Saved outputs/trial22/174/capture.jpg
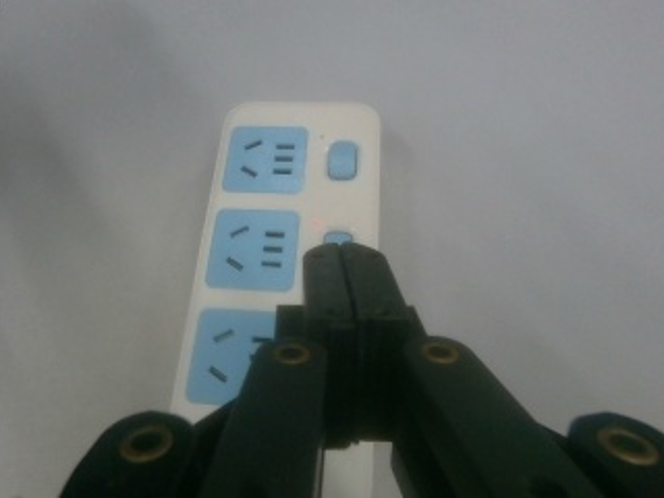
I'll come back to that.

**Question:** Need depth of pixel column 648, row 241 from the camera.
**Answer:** ~206 mm

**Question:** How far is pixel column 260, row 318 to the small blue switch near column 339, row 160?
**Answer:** ~73 mm

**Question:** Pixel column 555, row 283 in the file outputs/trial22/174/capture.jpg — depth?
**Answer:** ~199 mm

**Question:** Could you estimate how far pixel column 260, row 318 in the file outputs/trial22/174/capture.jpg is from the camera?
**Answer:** ~164 mm

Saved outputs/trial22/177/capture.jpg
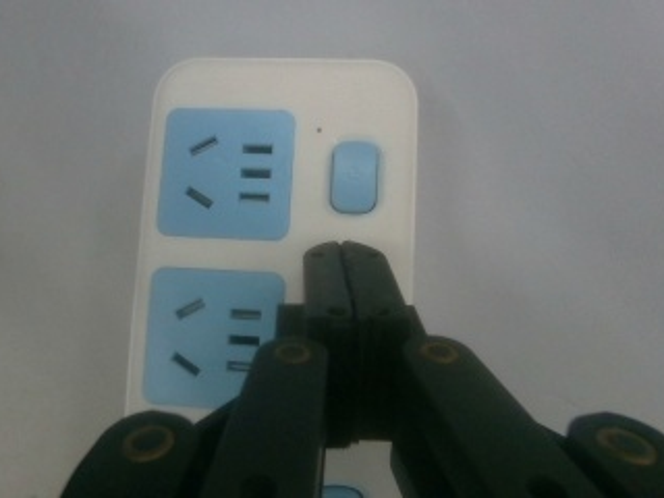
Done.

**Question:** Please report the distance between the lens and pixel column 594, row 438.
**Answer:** ~58 mm

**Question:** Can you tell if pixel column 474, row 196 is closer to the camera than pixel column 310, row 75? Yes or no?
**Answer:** No

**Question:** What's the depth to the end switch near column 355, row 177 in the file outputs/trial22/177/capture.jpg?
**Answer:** ~112 mm

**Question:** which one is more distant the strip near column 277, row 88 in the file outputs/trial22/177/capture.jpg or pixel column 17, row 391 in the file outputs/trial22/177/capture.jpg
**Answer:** Pixel column 17, row 391 in the file outputs/trial22/177/capture.jpg

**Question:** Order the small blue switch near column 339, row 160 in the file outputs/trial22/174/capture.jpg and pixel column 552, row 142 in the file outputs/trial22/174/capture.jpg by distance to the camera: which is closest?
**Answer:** The small blue switch near column 339, row 160 in the file outputs/trial22/174/capture.jpg

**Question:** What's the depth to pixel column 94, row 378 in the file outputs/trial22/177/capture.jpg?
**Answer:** ~138 mm

